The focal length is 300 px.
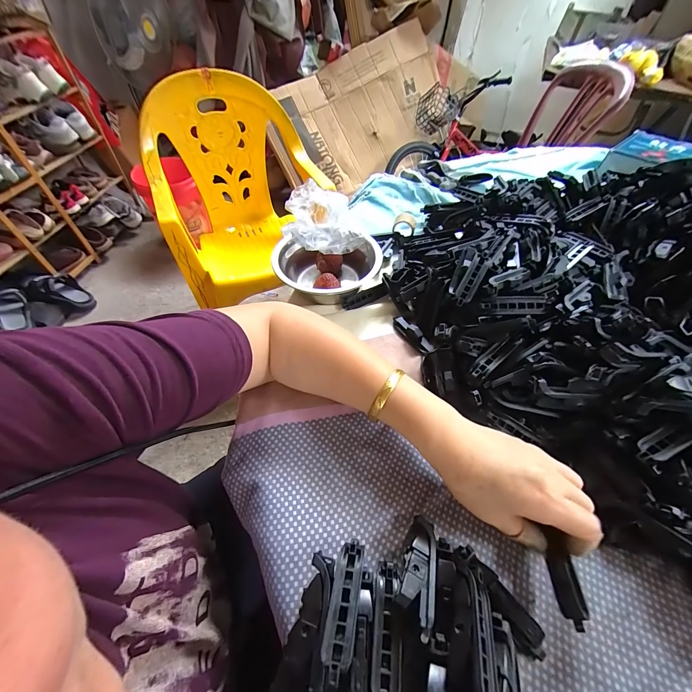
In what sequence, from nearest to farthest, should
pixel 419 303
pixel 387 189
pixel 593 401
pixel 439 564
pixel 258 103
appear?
pixel 439 564, pixel 593 401, pixel 419 303, pixel 387 189, pixel 258 103

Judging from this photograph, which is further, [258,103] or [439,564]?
[258,103]

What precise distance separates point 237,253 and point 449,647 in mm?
1370

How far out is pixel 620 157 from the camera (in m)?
0.595

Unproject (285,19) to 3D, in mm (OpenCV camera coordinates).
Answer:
(-374, -2031, 1887)

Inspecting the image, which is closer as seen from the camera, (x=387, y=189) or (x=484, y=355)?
(x=484, y=355)

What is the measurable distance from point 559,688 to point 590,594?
65 mm

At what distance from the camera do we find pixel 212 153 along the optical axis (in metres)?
1.183

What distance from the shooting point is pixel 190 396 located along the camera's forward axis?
0.760ft

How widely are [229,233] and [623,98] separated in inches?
58.75

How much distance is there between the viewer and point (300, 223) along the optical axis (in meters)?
0.411

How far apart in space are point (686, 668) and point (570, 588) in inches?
3.46

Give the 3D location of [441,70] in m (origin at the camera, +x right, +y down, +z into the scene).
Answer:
(0.681, -1.963, 2.161)

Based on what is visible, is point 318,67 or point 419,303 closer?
point 419,303

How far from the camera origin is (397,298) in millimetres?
378

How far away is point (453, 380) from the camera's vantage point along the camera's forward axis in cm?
30.7

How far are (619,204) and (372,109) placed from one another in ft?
6.822

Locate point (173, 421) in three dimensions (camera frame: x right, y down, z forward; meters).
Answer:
(-0.128, 0.056, 0.225)

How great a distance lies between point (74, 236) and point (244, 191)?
118.6 cm

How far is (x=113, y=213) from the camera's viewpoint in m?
1.870

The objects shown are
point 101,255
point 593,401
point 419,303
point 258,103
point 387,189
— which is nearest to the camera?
point 593,401

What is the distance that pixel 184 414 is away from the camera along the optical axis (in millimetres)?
232

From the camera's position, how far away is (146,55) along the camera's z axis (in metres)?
1.792
